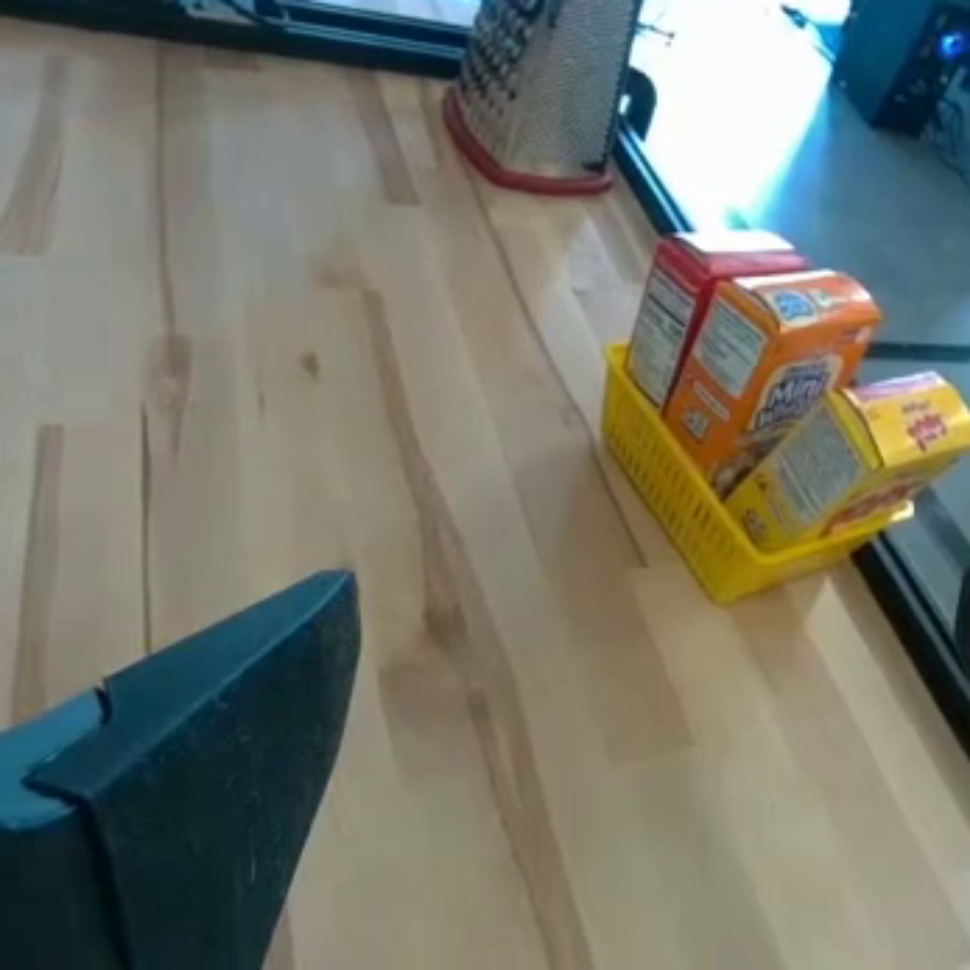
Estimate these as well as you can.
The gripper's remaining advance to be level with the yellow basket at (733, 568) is 29.5 centimeters.
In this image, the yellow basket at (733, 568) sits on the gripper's right.
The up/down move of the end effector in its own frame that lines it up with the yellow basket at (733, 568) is 14.7 centimeters down.
